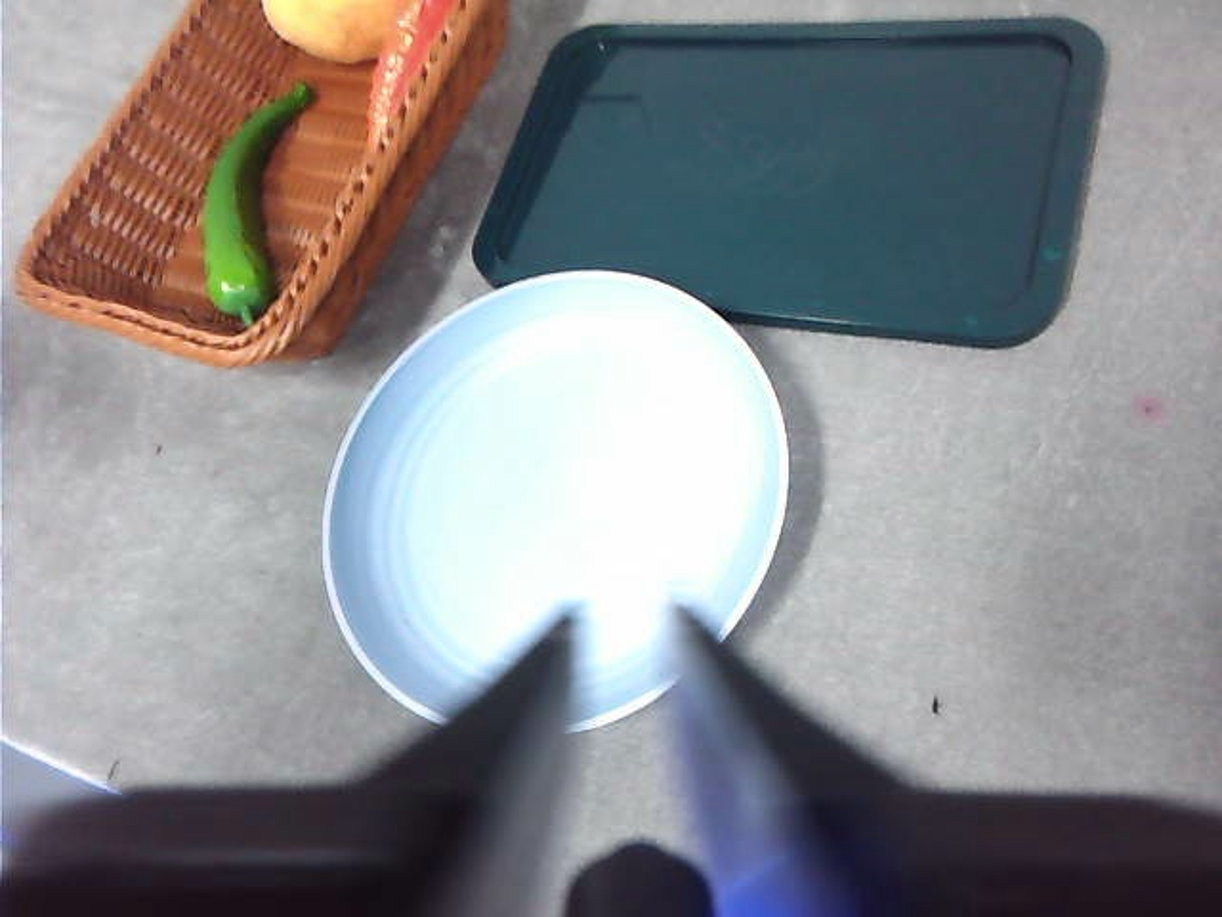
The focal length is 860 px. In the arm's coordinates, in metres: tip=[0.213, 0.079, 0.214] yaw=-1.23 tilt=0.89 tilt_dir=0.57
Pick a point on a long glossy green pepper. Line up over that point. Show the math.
Long glossy green pepper: pixel (235, 239)
Where the gripper would land: (781, 809)
Offset right in the picture ≈ -0.245 m
Offset up in the picture ≈ 0.262 m
Picture right, in the arm's axes = (cos(yaw), sin(yaw)) = (cos(-1.23), sin(-1.23)) = (0.334, -0.942)
Picture up, in the arm's axes = (-sin(yaw), cos(yaw)) = (0.942, 0.334)
Move = offset right × picture right + offset up × picture up = -0.245 × (0.334, -0.942) + 0.262 × (0.942, 0.334) = (0.165, 0.318) m
Target = tip + move = (0.213, 0.079) + (0.165, 0.318) = (0.378, 0.397) m
Distance to move = √(0.165² + 0.318²) = 0.358 m
Lined up already (within 0.02 m)? 0.358 ≥ 0.02, so no
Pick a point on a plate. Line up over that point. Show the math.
Plate: pixel (569, 449)
Where the gripper would land: (781, 809)
Offset right in the picture ≈ -0.081 m
Offset up in the picture ≈ 0.146 m
Picture right, in the arm's axes = (cos(yaw), sin(yaw)) = (cos(-1.23), sin(-1.23)) = (0.334, -0.942)
Picture up, in the arm's axes = (-sin(yaw), cos(yaw)) = (0.942, 0.334)
Move = offset right × picture right + offset up × picture up = -0.081 × (0.334, -0.942) + 0.146 × (0.942, 0.334) = (0.110, 0.125) m
Target = tip + move = (0.213, 0.079) + (0.110, 0.125) = (0.323, 0.204) m
Distance to move = √(0.110² + 0.125²) = 0.167 m
Lined up already (within 0.02 m)? 0.167 ≥ 0.02, so no
